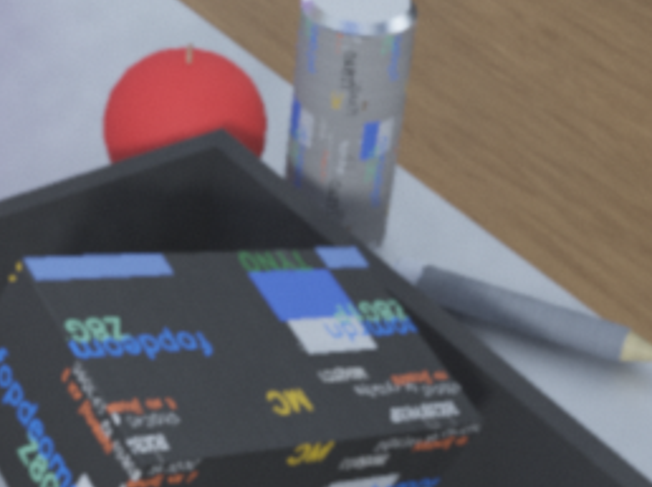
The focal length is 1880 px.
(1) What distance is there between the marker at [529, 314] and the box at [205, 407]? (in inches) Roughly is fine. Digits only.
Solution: 12
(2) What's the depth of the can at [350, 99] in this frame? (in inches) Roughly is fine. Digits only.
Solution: 34
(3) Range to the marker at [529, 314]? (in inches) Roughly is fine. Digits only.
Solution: 35
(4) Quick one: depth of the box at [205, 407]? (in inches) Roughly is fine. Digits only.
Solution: 24
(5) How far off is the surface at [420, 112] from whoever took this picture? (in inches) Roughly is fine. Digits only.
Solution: 100
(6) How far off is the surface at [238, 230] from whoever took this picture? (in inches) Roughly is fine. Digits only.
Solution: 34
